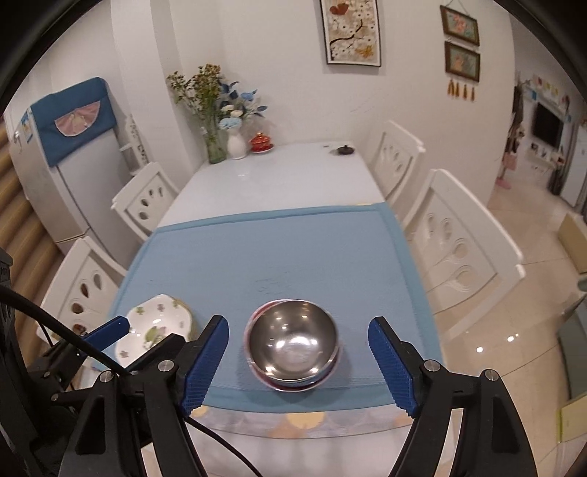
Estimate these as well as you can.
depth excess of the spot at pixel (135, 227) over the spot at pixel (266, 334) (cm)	35.3
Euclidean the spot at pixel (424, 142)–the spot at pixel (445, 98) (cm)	30.2
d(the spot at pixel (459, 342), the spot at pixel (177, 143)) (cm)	132.6
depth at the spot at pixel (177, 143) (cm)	82.9
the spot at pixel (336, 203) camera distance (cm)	63.2
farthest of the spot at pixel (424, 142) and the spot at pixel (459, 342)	spot at pixel (424, 142)
